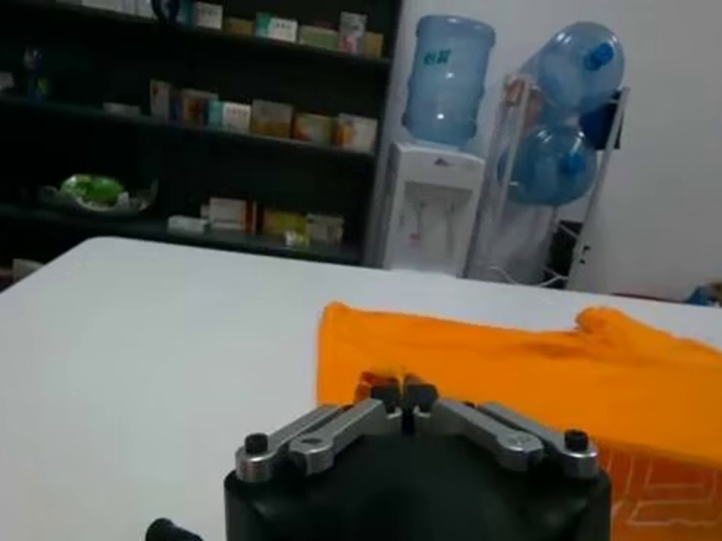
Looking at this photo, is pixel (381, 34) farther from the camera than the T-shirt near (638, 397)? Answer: yes
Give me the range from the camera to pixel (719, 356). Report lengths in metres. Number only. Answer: 0.557
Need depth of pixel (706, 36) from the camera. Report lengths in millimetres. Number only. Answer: 1811
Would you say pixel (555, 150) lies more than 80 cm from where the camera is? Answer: yes
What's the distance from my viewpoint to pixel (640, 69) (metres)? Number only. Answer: 1.845
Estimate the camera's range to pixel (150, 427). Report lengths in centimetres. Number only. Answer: 33.6
